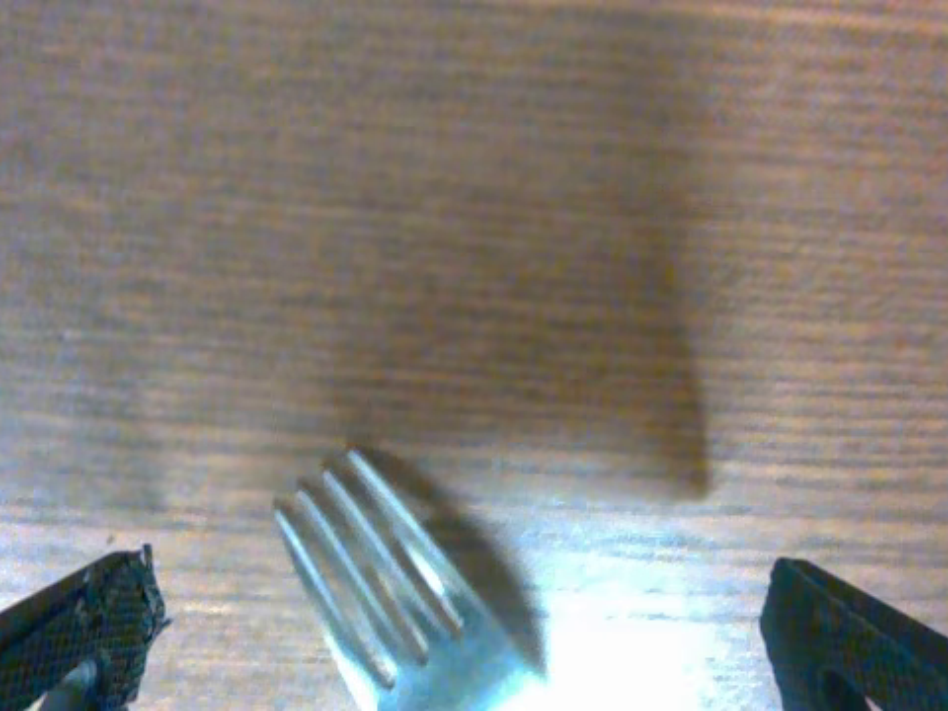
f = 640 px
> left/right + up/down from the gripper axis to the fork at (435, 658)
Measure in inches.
It's 0.1 inches to the left and 0.9 inches down in the gripper's frame.
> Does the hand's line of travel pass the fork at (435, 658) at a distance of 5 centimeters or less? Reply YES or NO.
YES
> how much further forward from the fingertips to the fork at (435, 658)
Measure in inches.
About 0.3 inches, forward only.
